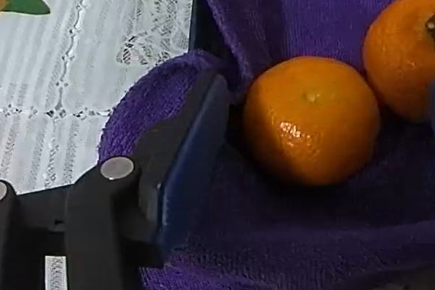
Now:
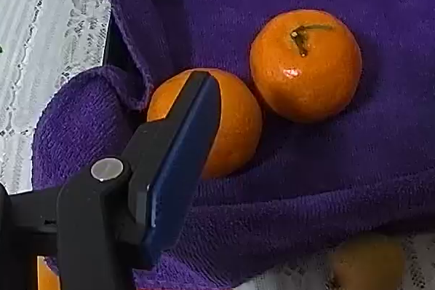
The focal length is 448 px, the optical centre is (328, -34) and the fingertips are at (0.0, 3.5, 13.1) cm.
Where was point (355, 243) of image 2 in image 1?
out of view
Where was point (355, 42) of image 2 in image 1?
out of view
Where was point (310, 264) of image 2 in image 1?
[418, 280]
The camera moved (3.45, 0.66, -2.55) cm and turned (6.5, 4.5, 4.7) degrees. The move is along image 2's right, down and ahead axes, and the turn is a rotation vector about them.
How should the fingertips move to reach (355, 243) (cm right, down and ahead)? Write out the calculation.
Match in image 1: out of view, so can't triangulate
Depth ≈ 12.2 cm
Right of the camera ≈ 0.8 cm
Down from the camera ≈ 8.7 cm
Offset = (right, down, depth) - fingertips = (0.8, 8.7, 12.2) - (0.0, 3.5, 13.1) = (0.8, 5.2, -0.9) cm
Is that point where the fingertips would close? no
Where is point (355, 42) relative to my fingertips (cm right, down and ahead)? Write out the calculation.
Match in image 1: out of view, so can't triangulate
Depth ≈ 16.8 cm
Right of the camera = (x - centre x) × depth / focal length = (355 - 328) × 16.8 / 448 = 1.0 cm
Down from the camera = (y - centre y) × depth / focal length = (42 - (-34)) × 16.8 / 448 = 2.9 cm
Offset = (right, down, depth) - fingertips = (1.0, 2.9, 16.8) - (0.0, 3.5, 13.1) = (1.0, -0.6, 3.7) cm
Is that point where the fingertips would close? no
